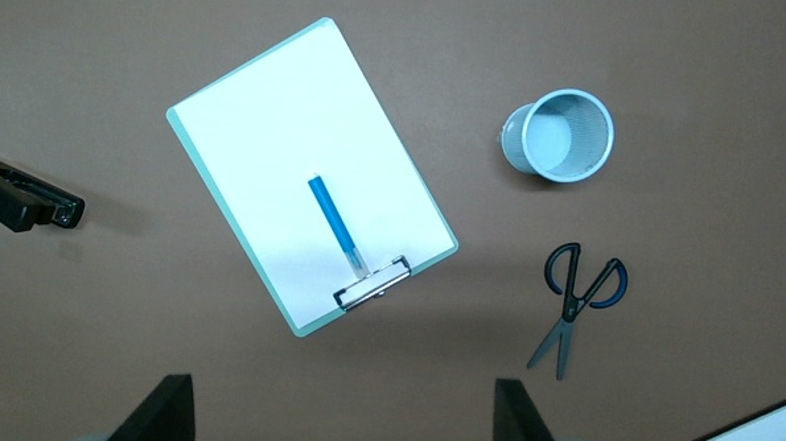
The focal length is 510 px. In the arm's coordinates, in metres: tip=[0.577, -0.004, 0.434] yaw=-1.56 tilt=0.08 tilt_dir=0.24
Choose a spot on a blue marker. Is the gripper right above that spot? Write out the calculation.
Blue marker: at (316, 182)
Spot straight below the gripper: (376, 242)
Offset right in the picture ≈ -0.067 m
Offset up in the picture ≈ 0.071 m
Picture right, in the arm's axes = (cos(yaw), sin(yaw)) = (cos(-1.56), sin(-1.56)) = (0.011, -1.000)
Picture up, in the arm's axes = (-sin(yaw), cos(yaw)) = (1.000, 0.011)
Move = offset right · picture right + offset up · picture up = -0.067 · (0.011, -1.000) + 0.071 · (1.000, 0.011) = (0.070, 0.068) m
New position = tip + move = (0.577, -0.004) + (0.070, 0.068) = (0.647, 0.064) m
Length of the move = √(0.070² + 0.068²) = 0.098 m
Lined up (within 0.02 m)? 0.098 ≥ 0.02, so no
